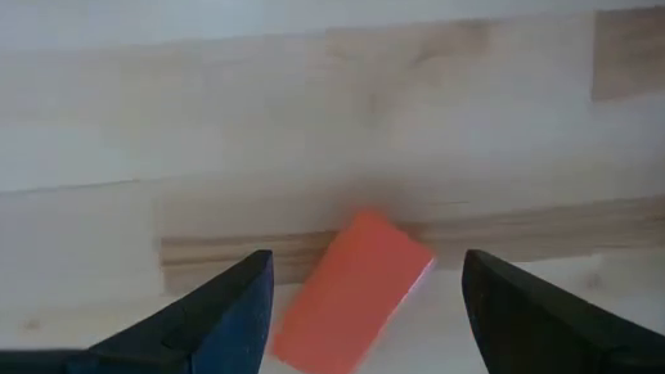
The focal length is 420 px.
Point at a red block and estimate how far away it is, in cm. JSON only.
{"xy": [353, 297], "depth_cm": 14.2}
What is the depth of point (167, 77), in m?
0.138
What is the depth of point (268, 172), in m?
0.147
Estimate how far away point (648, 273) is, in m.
0.167
